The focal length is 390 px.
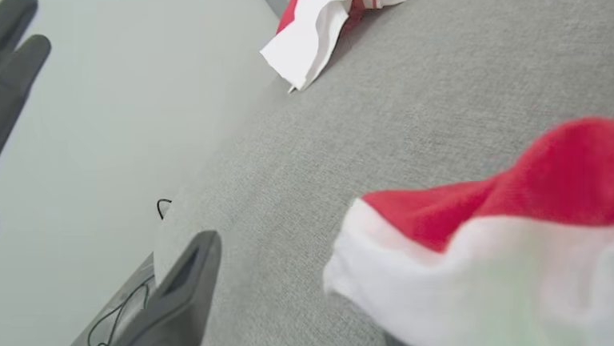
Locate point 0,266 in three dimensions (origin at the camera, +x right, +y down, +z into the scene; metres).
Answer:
(-0.669, 0.203, 0.829)

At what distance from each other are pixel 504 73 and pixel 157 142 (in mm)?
877

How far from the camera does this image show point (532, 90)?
0.585 feet

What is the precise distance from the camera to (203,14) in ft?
3.072

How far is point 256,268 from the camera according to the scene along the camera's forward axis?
241 millimetres

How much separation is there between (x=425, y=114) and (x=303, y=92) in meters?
0.154

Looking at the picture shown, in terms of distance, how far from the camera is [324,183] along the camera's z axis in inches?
9.47

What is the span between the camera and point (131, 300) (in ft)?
3.180

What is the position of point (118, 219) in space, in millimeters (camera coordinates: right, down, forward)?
(-457, 114, 944)

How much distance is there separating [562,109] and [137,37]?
905 mm

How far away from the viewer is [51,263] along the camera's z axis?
89.0cm

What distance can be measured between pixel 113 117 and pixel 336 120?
2.525 ft

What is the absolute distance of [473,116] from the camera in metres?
0.191

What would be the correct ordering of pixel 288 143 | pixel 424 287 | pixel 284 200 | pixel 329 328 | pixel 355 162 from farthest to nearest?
1. pixel 288 143
2. pixel 284 200
3. pixel 355 162
4. pixel 329 328
5. pixel 424 287

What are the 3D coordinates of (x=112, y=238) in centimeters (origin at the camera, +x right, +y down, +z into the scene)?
(-47.5, 16.0, 94.7)

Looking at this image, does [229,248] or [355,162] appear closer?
[355,162]

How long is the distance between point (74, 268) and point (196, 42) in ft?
2.003

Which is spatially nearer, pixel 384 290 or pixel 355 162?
pixel 384 290

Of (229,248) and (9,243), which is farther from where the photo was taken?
(9,243)

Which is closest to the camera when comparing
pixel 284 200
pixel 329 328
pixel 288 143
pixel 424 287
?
pixel 424 287

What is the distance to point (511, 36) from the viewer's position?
214 mm

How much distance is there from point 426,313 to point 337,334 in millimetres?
114

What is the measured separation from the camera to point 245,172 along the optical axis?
327 millimetres
